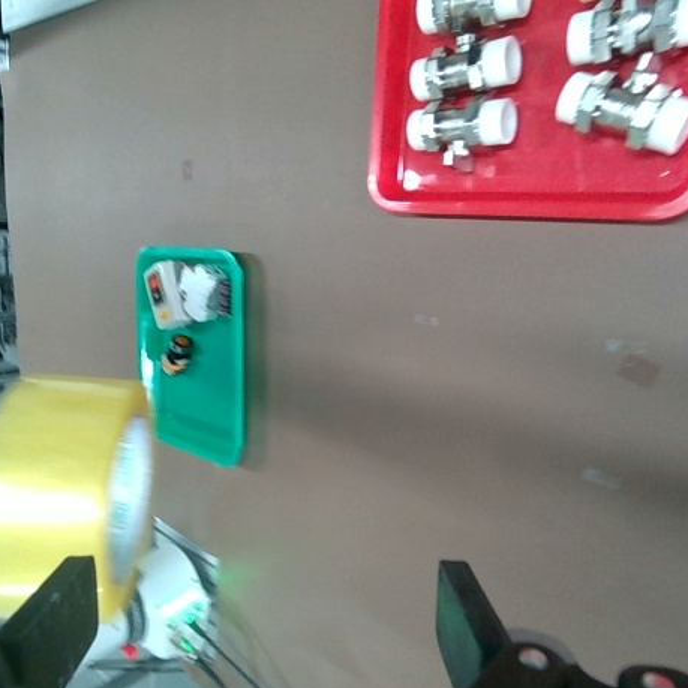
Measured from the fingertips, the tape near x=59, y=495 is 10.9 centimetres away.
